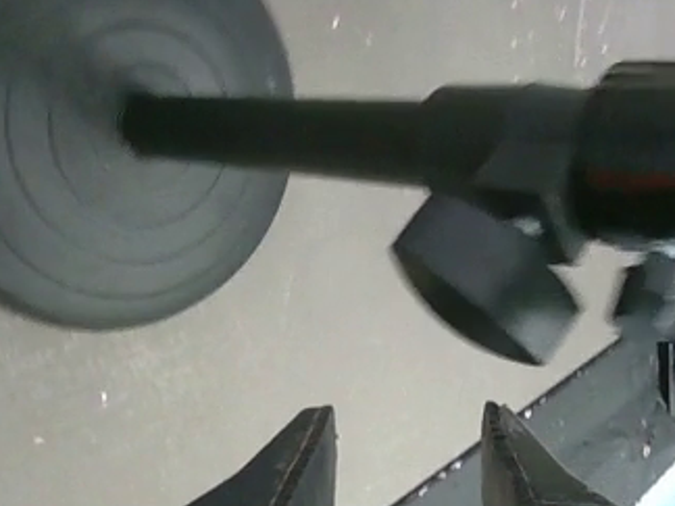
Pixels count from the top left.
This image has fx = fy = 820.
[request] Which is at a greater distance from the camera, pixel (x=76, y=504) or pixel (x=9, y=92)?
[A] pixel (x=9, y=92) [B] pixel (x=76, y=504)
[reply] B
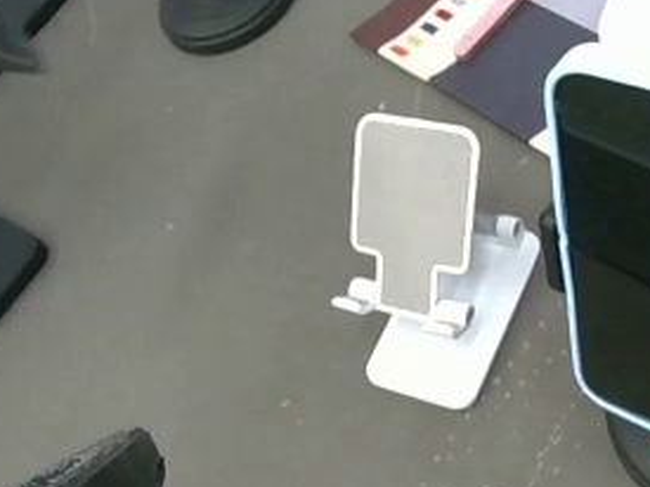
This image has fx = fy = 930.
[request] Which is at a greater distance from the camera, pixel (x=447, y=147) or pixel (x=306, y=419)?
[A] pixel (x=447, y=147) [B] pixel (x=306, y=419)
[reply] B
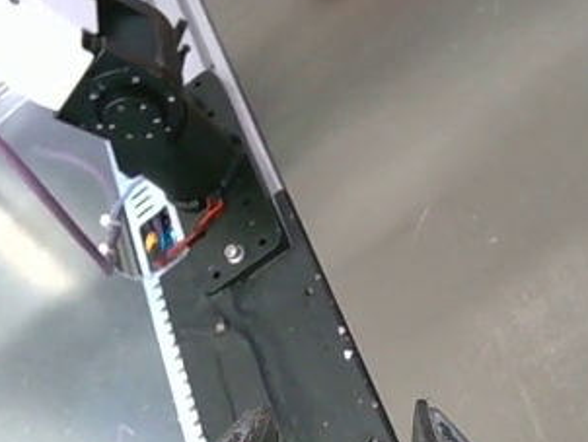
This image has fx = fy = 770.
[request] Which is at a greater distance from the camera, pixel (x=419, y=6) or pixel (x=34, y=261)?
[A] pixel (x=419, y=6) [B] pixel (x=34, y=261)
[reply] B
